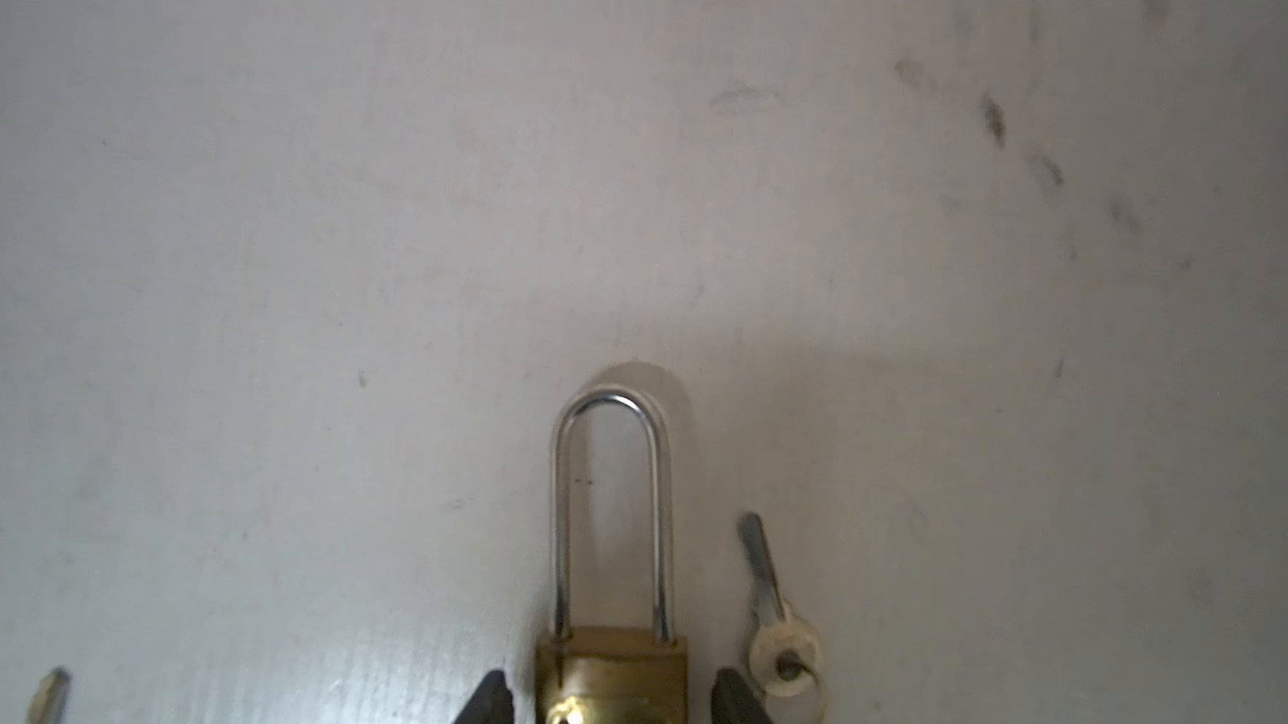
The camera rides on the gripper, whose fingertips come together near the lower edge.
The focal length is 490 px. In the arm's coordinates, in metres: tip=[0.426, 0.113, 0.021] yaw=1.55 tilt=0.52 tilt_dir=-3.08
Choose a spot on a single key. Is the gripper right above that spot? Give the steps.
Single key: pixel (773, 614)
Going straight down, the gripper lands at: (608, 697)
Offset right in the picture ≈ 0.035 m
Offset up in the picture ≈ 0.013 m
Picture right, in the arm's axes = (cos(yaw), sin(yaw)) = (cos(1.55), sin(1.55)) = (0.021, 1.000)
Picture up, in the arm's axes = (-sin(yaw), cos(yaw)) = (-1.000, 0.021)
Move = offset right × picture right + offset up × picture up = 0.035 × (0.021, 1.000) + 0.013 × (-1.000, 0.021) = (-0.012, 0.035) m
Target = tip + move = (0.426, 0.113) + (-0.012, 0.035) = (0.414, 0.148) m
Length of the move = √((-0.012)² + 0.035²) = 0.037 m
Lined up (within 0.02 m)? 0.037 ≥ 0.02, so no
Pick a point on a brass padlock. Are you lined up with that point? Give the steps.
Brass padlock: pixel (611, 720)
Going straight down, the gripper lands at: (608, 697)
Offset right in the picture ≈ 0.001 m
Offset up in the picture ≈ -0.003 m
Picture right, in the arm's axes = (cos(yaw), sin(yaw)) = (cos(1.55), sin(1.55)) = (0.021, 1.000)
Picture up, in the arm's axes = (-sin(yaw), cos(yaw)) = (-1.000, 0.021)
Move = offset right × picture right + offset up × picture up = 0.001 × (0.021, 1.000) + (-0.003) × (-1.000, 0.021) = (0.003, 0.001) m
Target = tip + move = (0.426, 0.113) + (0.003, 0.001) = (0.429, 0.114) m
Length of the move = √(0.003² + 0.001²) = 0.003 m
Lined up (within 0.02 m)? 0.003 < 0.02, so yes
